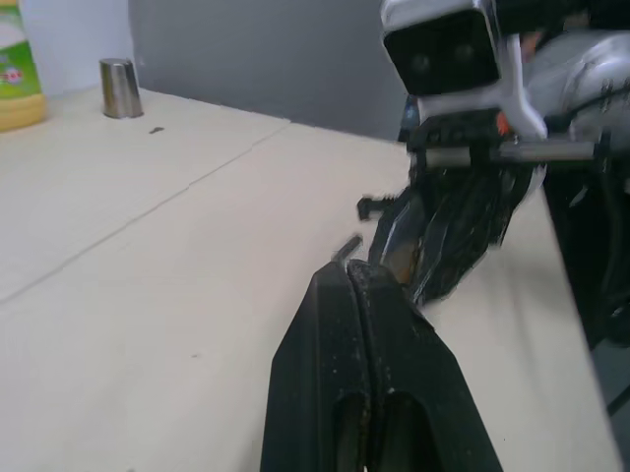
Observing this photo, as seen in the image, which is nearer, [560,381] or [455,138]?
[455,138]

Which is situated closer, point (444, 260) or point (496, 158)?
point (444, 260)

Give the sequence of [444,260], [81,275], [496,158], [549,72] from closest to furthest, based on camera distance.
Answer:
[444,260], [496,158], [549,72], [81,275]

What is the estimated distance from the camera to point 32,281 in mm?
268

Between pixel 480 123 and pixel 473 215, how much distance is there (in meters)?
0.042

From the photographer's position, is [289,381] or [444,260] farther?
[444,260]

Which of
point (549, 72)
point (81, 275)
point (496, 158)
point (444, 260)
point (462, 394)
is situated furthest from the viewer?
point (81, 275)

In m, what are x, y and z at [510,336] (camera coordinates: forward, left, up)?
(0.264, -0.134, -0.068)

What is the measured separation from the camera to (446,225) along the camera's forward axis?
0.136 metres

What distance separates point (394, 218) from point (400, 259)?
0.075ft

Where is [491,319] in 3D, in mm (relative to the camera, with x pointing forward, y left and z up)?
(277, -127, -58)

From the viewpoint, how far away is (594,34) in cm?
21.6

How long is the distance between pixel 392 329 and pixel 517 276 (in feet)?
0.978

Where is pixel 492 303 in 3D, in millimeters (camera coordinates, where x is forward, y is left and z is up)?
(291, -134, -49)

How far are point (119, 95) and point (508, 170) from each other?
0.575 metres

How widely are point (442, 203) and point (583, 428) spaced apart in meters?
0.166

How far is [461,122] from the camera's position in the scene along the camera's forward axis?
0.162 meters

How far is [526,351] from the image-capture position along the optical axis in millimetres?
255

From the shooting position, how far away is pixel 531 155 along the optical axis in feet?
0.505

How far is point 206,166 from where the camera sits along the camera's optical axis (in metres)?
0.446

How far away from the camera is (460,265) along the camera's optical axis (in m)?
0.132

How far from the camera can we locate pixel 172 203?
0.372 m

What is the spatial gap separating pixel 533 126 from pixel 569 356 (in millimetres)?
172
